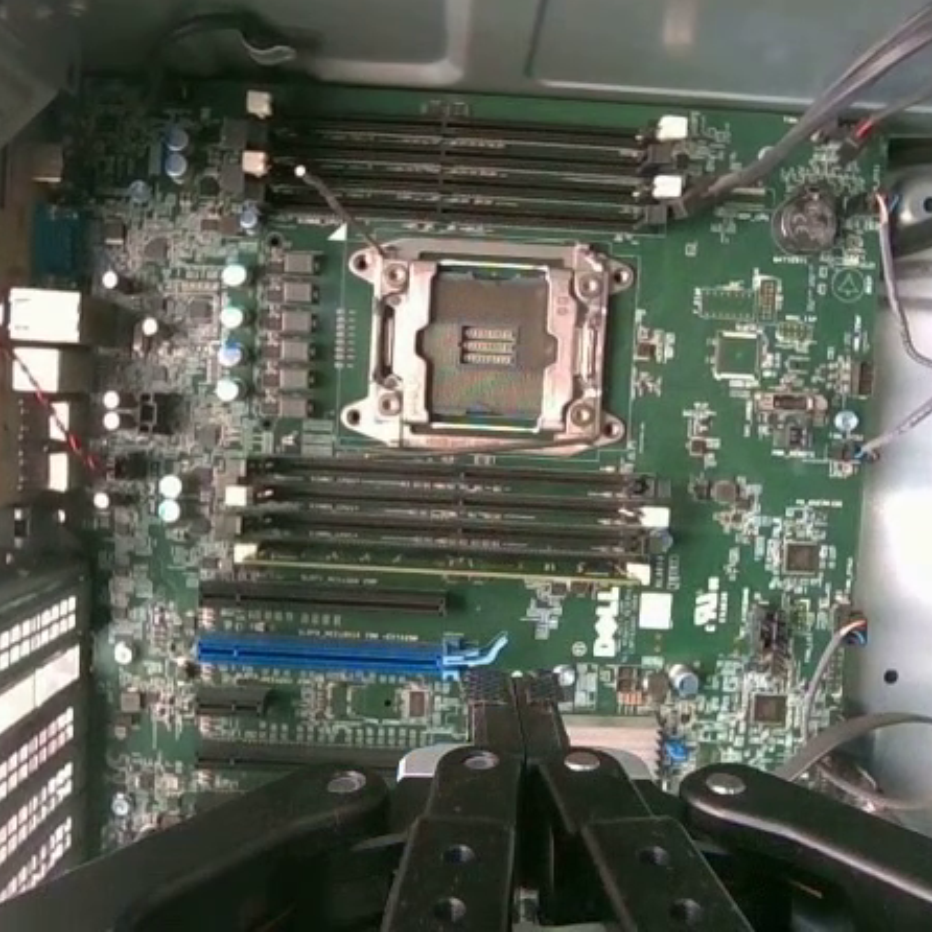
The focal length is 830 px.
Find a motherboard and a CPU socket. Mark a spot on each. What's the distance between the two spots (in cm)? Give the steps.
Motherboard: pixel (446, 408), depth ≈ 30.4 cm
CPU socket: pixel (487, 345), depth ≈ 30.3 cm
Difference across the image ≈ 2.8 cm
Depth difference = 30.4 - 30.3 = 0.1 cm
Total distance = √(difference across the image² + depth difference²) = √(2.8² + 0.1²) = 2.8 cm
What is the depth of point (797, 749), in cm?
31.4
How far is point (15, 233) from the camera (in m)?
0.280
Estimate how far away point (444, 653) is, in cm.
30.4
